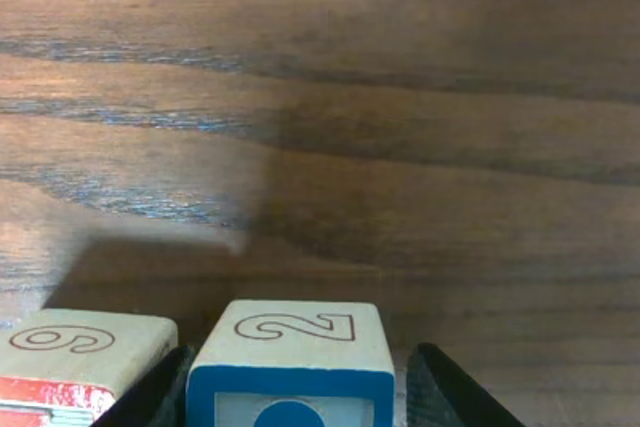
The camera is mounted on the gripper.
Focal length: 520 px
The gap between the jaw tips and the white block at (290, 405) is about 0.023 m.
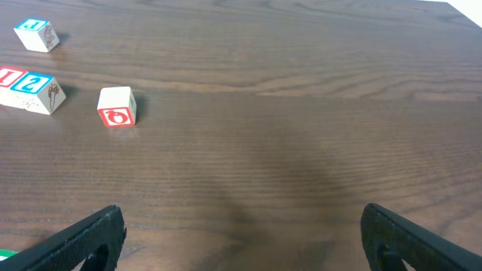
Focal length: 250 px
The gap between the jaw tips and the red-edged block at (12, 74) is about 0.306 m.
